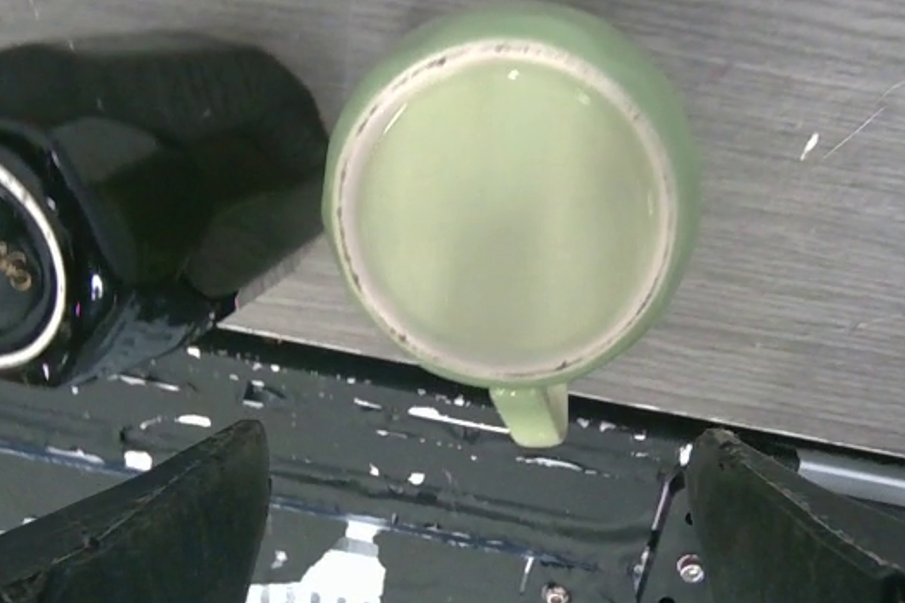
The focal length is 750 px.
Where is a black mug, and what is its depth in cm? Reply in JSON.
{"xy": [76, 201], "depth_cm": 14.2}
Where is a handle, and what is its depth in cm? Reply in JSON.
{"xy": [534, 406], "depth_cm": 19.4}
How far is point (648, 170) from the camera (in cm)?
14.7
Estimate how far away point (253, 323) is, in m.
0.271
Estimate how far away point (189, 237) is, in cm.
16.7
